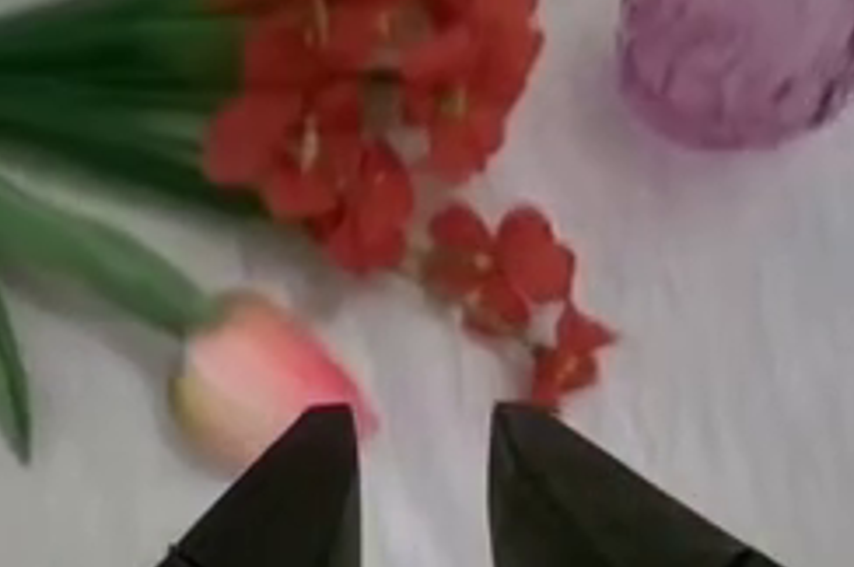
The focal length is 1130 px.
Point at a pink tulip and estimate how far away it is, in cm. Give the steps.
Location: (257, 372)
Edges: (174, 399), (330, 349)
Span in the image = √((330 − 174)² + (399 − 349)²) = 164 px
Real span ≈ 3.4 cm
Distance from the camera = focal length × real span ÷ span in the image = 1130 × 3.4 ÷ 164 = 23.4 cm
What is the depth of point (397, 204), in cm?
24.4
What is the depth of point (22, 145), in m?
0.260
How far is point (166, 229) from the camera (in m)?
0.264
